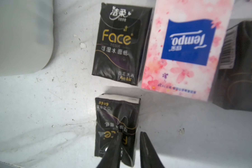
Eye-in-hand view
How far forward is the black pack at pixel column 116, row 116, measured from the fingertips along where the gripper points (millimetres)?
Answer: About 5 mm
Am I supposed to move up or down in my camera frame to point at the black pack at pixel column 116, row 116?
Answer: Up
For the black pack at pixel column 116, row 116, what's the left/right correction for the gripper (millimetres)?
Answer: Left by 15 mm
